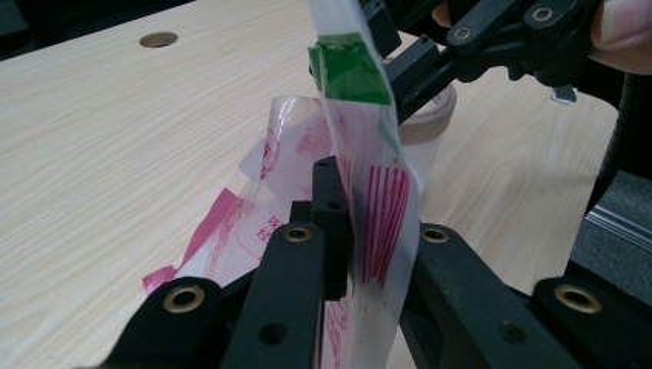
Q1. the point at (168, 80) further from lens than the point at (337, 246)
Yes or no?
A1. yes

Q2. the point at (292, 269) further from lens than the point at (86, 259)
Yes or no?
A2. no

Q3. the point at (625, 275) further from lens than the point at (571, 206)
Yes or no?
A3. yes

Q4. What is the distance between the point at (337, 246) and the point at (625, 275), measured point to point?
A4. 126.4cm

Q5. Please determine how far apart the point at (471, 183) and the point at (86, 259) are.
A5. 29.6cm

